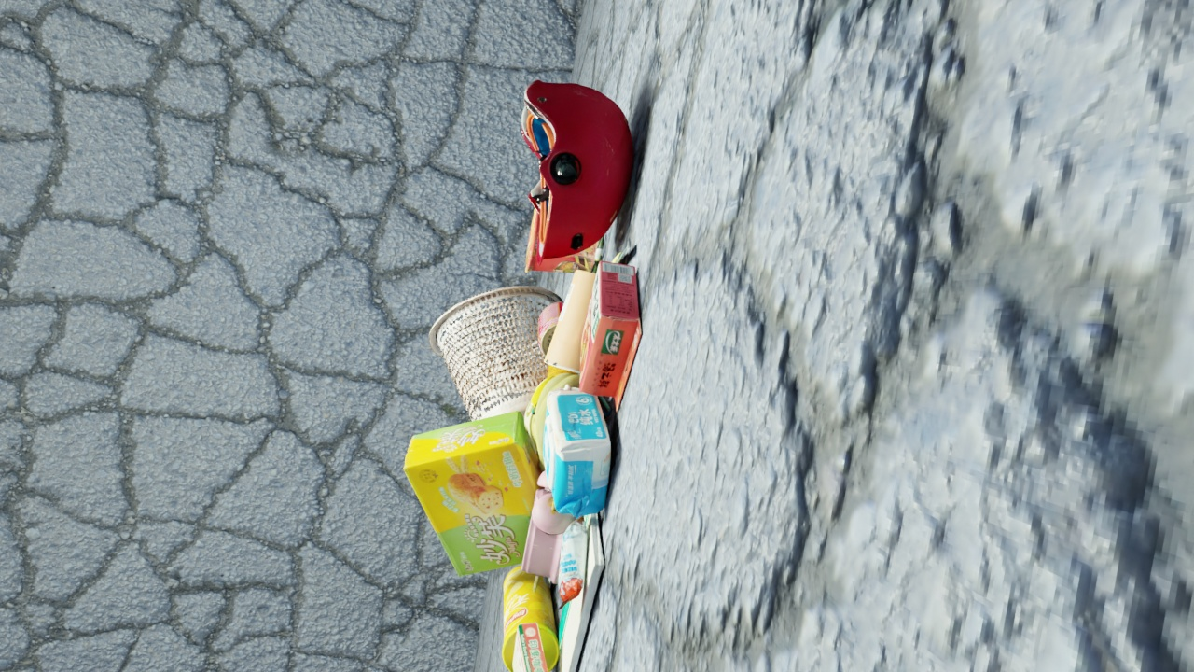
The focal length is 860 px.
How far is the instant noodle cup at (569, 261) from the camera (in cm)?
140.1
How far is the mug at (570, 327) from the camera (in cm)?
106.1
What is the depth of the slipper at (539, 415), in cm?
107.8
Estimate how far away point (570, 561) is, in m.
0.89
